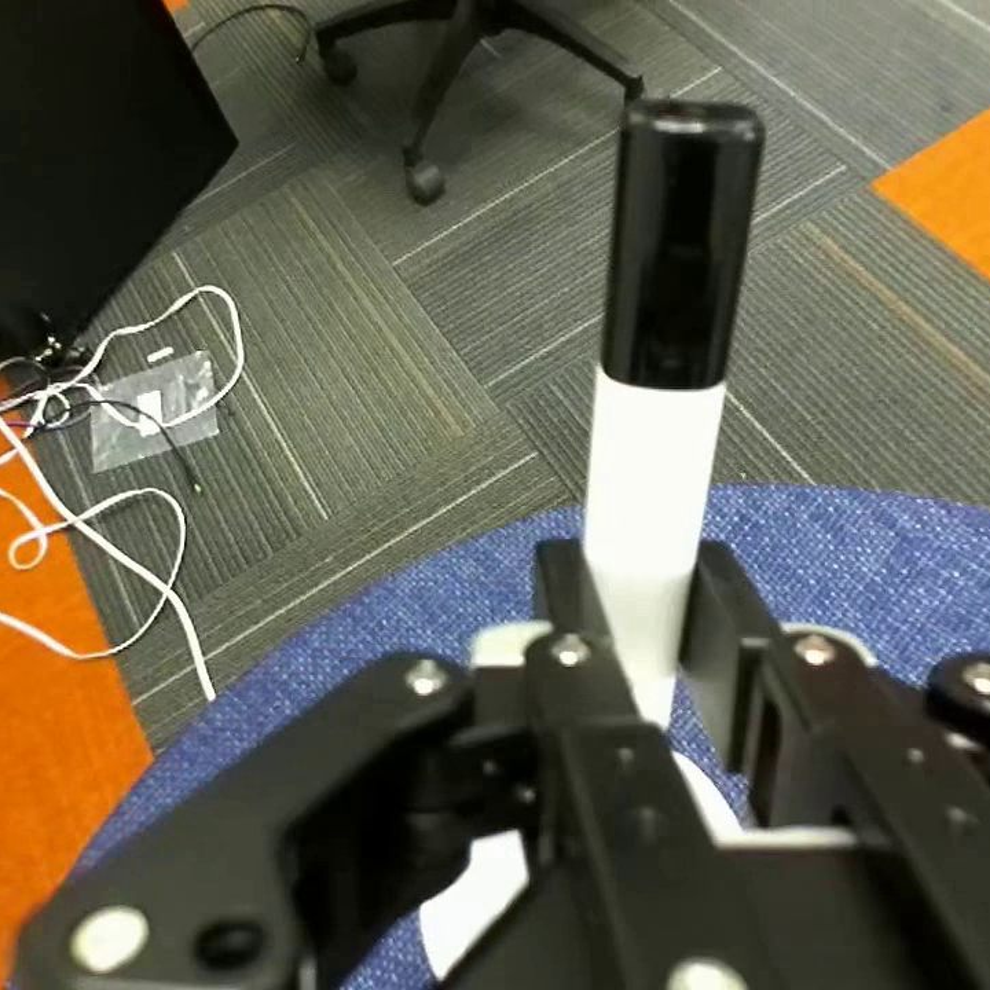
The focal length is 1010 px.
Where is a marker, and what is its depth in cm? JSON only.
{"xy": [692, 142], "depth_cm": 12.2}
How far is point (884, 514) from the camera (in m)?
0.40
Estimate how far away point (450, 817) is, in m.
0.12
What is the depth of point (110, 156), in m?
1.37
